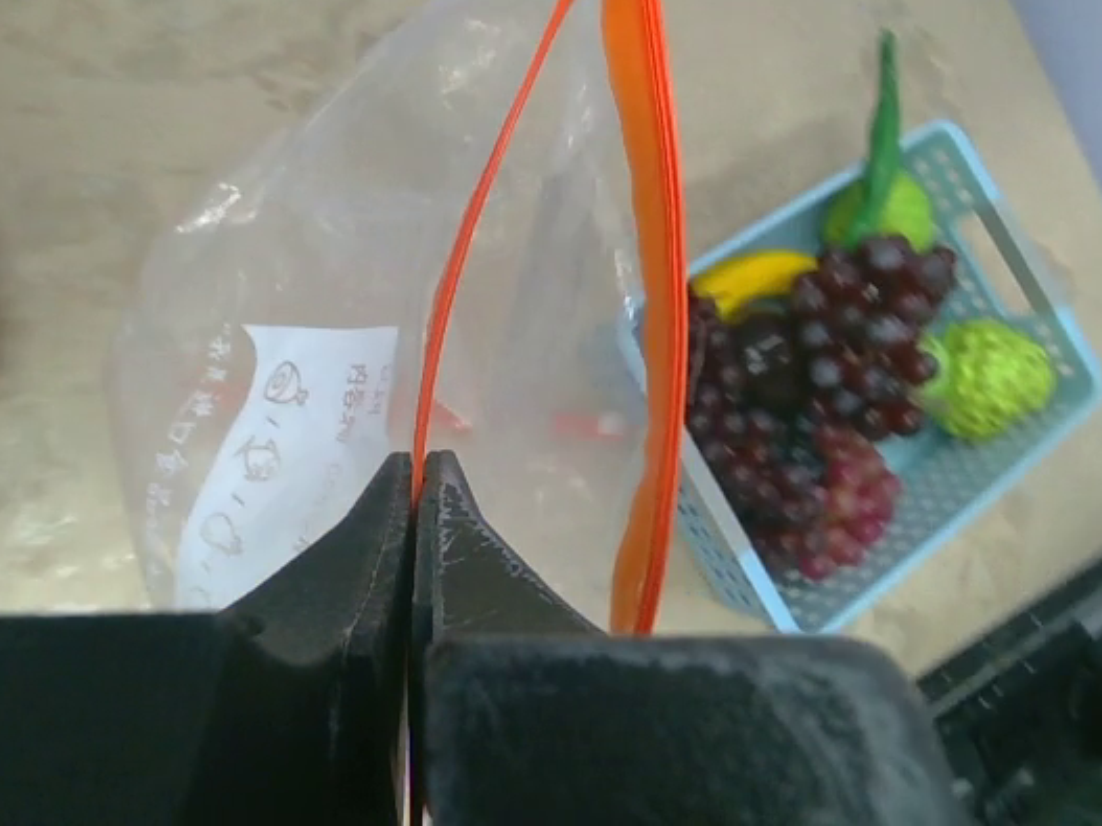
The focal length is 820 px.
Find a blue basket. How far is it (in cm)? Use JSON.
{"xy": [954, 479], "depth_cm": 50.6}
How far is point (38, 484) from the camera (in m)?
0.42
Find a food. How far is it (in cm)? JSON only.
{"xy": [996, 377], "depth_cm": 50.5}
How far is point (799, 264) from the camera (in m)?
0.53
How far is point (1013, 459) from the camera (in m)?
0.50
